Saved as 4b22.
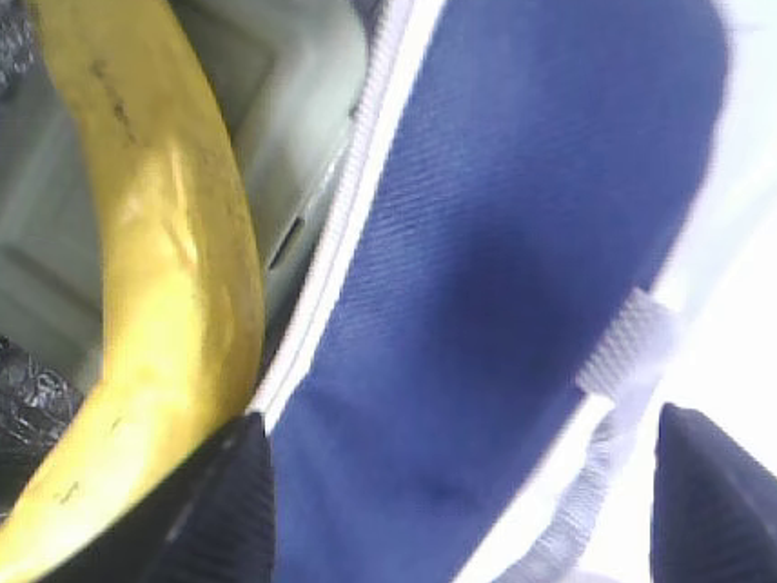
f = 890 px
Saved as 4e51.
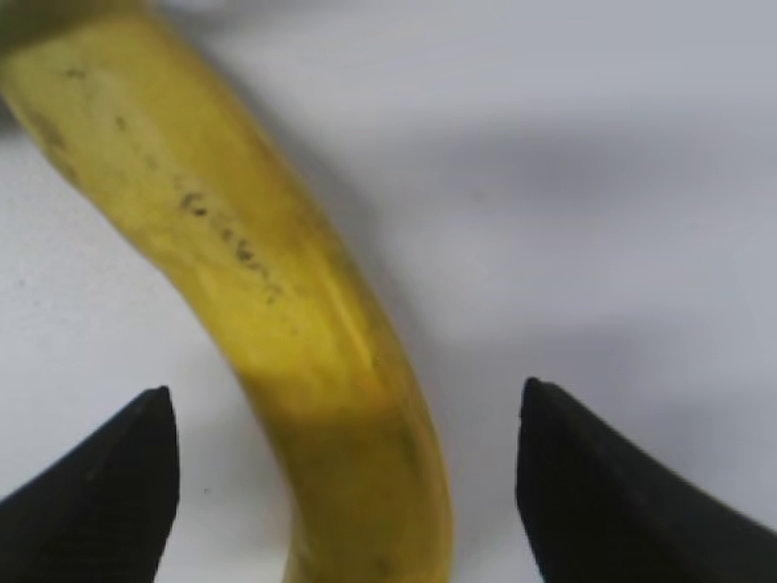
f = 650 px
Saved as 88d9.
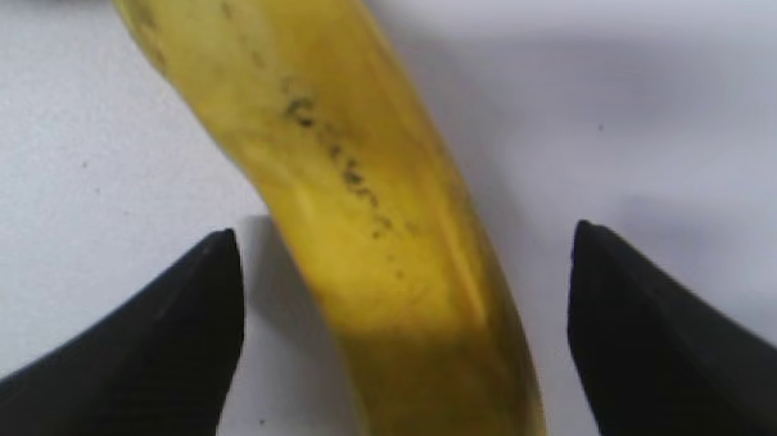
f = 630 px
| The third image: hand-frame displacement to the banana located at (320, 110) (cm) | left: 1.4, then up: 3.6, then back: 0.6 |
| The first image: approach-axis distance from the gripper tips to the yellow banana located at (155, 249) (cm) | 11.1 |
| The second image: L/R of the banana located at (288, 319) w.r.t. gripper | left |
